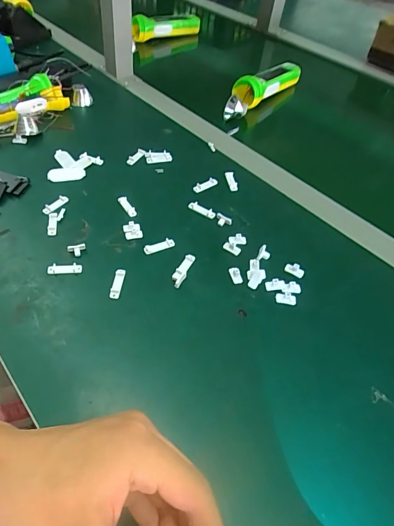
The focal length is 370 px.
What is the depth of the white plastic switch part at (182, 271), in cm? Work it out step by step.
Edge pixels: (192, 254), (174, 286)
Physical size ~ 4.0 cm
Apparent size = sqrt((192 - 174)**2 + (286 - 254)**2) = 37 px
Distance = focal length * physical size / apparent size = 370 * 4.0 / 37 = 40.0 cm
